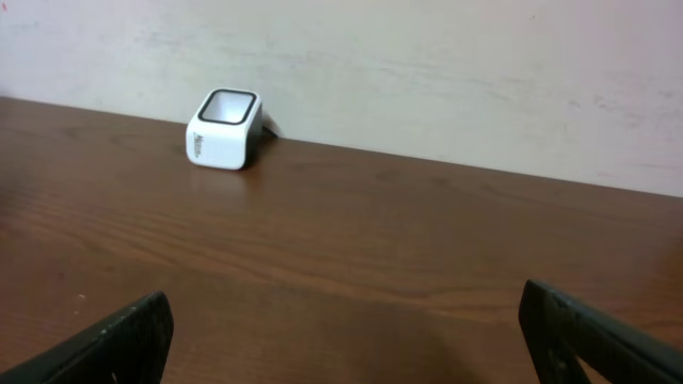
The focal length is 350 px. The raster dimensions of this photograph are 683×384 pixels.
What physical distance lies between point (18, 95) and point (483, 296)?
0.879m

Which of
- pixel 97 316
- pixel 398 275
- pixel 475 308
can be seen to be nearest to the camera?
pixel 97 316

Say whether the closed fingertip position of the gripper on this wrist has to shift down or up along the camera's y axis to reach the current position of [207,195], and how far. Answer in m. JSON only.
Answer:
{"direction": "up", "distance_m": 0.028}

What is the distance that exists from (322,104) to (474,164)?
0.276 metres

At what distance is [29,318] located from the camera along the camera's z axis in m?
0.268

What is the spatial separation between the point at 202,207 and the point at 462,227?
31.7cm

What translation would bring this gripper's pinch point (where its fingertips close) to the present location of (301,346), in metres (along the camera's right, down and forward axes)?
(-0.028, 0.086, 0.172)

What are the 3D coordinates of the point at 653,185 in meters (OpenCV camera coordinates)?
(0.512, -0.009, 0.557)

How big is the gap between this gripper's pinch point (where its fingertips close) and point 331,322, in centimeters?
20.8

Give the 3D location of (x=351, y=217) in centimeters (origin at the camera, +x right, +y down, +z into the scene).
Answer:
(1.6, 3.2, 42.4)

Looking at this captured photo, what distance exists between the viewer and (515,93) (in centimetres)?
52.3

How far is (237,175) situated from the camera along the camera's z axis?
1.606 feet

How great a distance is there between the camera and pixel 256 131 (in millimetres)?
533

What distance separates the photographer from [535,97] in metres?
0.523

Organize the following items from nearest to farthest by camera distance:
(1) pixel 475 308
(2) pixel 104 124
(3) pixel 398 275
(1) pixel 475 308 → (3) pixel 398 275 → (2) pixel 104 124

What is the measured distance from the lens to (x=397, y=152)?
0.596 metres

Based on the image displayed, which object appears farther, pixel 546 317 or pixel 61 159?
pixel 61 159

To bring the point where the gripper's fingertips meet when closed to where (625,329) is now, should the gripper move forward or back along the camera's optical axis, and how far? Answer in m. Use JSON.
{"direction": "back", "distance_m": 0.026}

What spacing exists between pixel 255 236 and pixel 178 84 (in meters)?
0.377

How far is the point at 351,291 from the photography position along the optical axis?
32.0 centimetres

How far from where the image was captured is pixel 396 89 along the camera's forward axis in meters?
0.547

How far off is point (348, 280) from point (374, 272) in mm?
28

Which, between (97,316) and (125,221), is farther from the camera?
(125,221)

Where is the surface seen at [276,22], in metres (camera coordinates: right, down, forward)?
(-0.094, -0.258, 0.530)

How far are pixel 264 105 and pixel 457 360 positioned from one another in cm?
48.3

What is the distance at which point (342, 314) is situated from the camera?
11.70 inches

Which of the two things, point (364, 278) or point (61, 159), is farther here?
point (61, 159)
